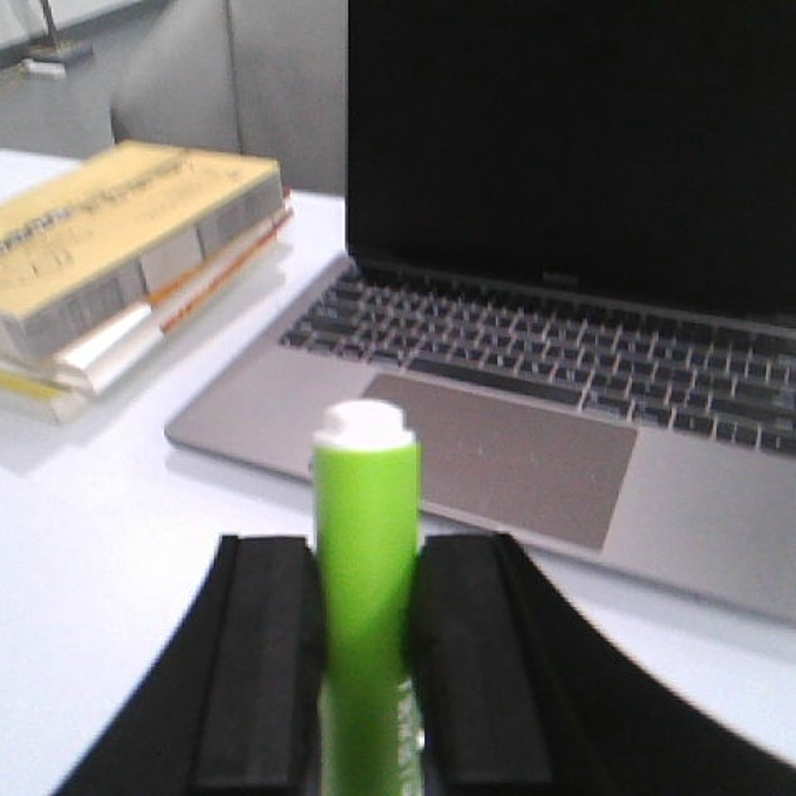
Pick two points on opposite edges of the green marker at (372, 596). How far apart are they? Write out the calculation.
Real size ≈ 1.1 cm
Endpoints: (323, 597), (409, 596)
Size in pixels = √((409 - 323)² + (597 - 596)²) = 86 px
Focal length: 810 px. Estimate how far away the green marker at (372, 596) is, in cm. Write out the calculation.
Depth = focal length × real size / size in pixels = 810 × 1.1 / 86 = 10.4 cm
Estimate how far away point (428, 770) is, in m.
0.082
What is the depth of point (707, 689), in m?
0.292
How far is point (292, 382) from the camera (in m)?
0.441
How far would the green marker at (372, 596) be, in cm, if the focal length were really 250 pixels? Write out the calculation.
Depth = focal length × real size / size in pixels = 250 × 1.1 / 86 = 3.2 cm
